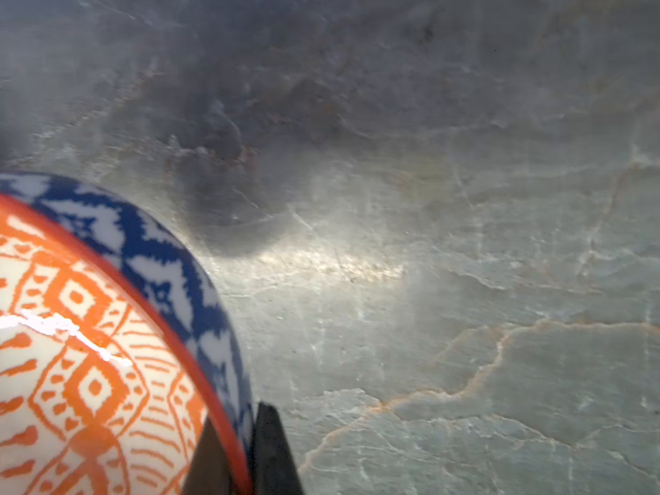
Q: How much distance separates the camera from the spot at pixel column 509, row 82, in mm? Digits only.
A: 163
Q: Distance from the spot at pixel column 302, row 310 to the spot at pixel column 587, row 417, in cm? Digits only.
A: 12.6
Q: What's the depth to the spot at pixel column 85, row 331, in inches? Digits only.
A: 5.1
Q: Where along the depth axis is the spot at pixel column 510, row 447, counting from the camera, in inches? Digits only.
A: 8.8
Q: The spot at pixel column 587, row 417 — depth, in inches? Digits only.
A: 8.5
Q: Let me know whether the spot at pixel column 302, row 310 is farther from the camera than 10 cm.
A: Yes.
